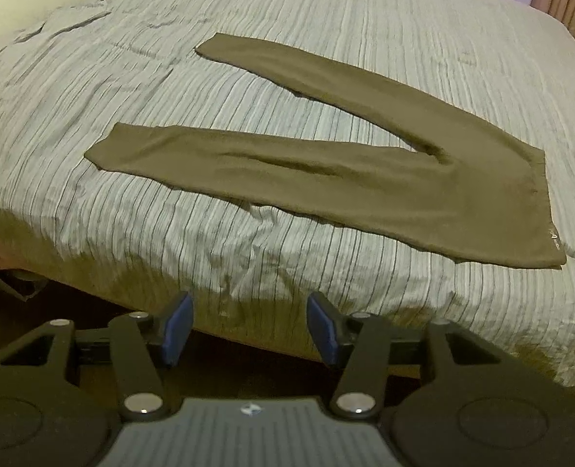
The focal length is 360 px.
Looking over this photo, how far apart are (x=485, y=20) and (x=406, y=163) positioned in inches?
36.29

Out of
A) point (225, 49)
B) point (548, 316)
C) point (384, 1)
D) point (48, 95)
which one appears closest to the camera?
point (548, 316)

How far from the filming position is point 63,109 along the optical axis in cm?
58.8

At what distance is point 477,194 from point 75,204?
0.637 metres

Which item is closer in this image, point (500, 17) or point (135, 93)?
point (135, 93)

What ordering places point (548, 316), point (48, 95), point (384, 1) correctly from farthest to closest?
point (384, 1) > point (48, 95) > point (548, 316)

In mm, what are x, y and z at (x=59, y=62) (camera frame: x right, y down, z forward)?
(-501, -381, 650)

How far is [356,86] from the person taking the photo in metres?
0.702

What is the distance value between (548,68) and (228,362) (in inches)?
51.18

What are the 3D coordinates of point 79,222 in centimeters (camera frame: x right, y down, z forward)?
(-31.5, -1.5, 50.4)

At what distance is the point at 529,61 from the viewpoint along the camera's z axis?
2.891ft

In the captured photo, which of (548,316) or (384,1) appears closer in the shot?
(548,316)

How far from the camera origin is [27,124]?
55.5cm

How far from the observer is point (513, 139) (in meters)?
0.646

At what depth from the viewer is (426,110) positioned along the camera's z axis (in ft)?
2.209

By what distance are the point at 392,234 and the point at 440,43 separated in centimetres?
71.2

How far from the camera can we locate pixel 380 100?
2.230ft

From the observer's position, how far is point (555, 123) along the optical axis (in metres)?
0.726

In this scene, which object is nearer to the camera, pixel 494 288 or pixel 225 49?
pixel 494 288

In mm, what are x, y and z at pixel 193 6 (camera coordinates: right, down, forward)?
(-260, -661, 912)

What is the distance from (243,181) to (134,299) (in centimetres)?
27.5

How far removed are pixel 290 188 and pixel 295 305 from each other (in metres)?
0.165

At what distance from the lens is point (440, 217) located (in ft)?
1.675
